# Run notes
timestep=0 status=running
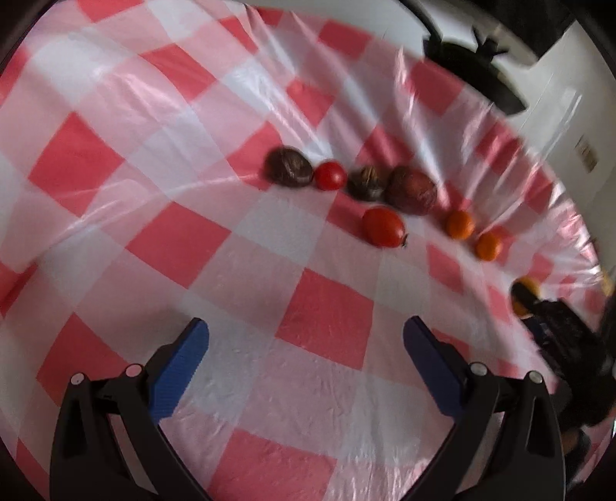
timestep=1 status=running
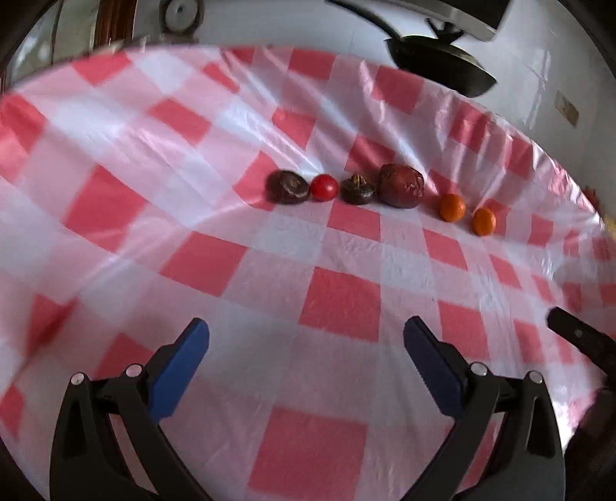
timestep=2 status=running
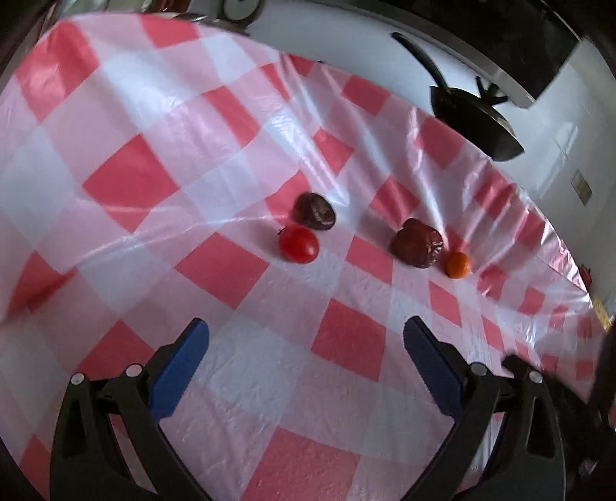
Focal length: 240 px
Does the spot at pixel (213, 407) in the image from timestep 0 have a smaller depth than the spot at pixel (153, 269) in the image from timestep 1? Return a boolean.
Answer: true
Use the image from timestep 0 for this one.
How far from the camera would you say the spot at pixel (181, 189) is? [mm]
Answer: 164 millimeters
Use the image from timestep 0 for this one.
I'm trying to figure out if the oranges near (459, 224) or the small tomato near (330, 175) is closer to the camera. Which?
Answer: the small tomato
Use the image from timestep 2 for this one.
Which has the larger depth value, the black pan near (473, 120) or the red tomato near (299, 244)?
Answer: the black pan
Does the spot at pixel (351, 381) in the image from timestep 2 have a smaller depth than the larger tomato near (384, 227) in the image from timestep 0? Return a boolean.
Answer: true
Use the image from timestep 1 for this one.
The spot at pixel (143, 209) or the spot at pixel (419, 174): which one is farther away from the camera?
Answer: the spot at pixel (419, 174)
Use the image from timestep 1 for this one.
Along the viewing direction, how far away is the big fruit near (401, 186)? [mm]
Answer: 251 millimeters
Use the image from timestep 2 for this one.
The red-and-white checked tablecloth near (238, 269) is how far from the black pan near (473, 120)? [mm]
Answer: 542 millimeters
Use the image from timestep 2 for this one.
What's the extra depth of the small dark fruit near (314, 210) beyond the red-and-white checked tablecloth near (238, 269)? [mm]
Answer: 62 millimeters
